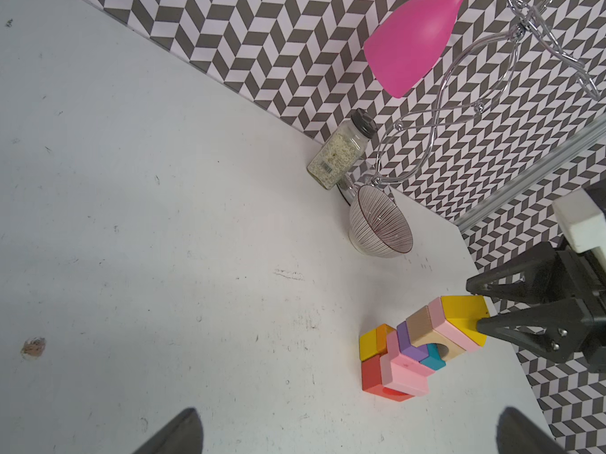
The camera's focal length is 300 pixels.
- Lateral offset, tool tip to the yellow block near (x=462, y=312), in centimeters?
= right 11.7
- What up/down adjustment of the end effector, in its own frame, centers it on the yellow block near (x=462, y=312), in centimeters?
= down 9.2
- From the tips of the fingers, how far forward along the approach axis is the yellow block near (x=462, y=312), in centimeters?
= 17.6
